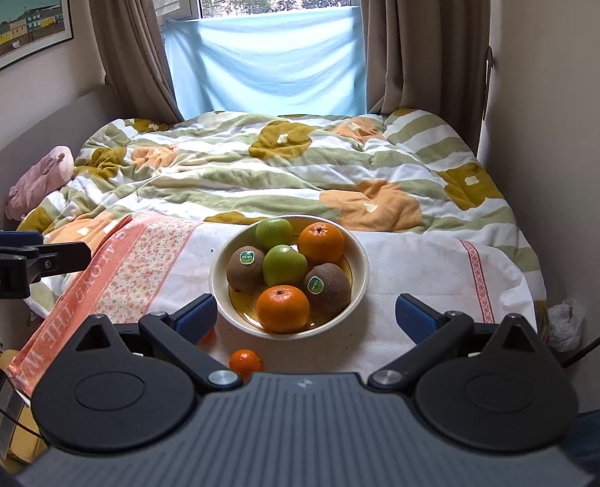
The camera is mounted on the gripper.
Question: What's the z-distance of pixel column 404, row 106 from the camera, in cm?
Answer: 112.4 cm.

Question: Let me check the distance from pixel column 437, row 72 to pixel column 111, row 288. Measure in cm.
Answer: 138.7 cm.

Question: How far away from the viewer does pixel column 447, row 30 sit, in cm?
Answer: 90.6 cm.

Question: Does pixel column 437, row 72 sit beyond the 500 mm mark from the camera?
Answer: Yes.

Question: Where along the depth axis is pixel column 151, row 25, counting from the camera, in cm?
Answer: 108.6 cm.

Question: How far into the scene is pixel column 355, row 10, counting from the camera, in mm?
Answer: 1081 mm.

